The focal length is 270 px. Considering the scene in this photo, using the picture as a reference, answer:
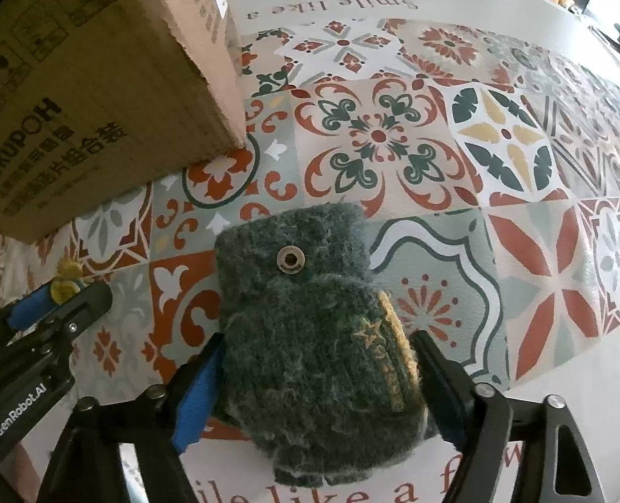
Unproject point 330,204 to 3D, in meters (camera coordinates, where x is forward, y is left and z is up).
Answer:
(0.109, -0.008, 0.019)

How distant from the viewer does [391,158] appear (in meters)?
0.14

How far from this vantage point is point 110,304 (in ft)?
0.42

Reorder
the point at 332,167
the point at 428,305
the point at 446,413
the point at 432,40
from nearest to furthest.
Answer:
1. the point at 446,413
2. the point at 428,305
3. the point at 332,167
4. the point at 432,40

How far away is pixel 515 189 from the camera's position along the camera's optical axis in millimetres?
126

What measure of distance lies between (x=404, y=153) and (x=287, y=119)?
0.07 metres

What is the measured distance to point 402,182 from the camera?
0.13 metres

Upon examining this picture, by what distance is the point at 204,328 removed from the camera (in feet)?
0.42

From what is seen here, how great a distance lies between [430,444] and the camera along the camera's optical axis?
102 millimetres

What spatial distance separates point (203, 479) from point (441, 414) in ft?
0.45

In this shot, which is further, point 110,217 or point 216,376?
point 110,217

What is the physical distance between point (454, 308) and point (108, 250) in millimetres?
205

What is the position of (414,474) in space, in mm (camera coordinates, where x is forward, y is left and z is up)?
(98, -53, -115)

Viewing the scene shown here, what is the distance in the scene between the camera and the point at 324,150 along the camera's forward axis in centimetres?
14.2

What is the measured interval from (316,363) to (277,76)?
0.18 m

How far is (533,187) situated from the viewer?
125 millimetres

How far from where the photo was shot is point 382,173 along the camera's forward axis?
0.14 metres

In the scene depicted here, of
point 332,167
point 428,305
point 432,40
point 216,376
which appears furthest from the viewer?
point 432,40

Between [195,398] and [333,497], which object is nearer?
[195,398]

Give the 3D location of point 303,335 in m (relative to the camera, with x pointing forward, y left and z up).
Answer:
(0.086, 0.002, -0.027)

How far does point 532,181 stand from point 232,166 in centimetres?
18.3

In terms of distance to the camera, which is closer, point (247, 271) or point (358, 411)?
point (358, 411)
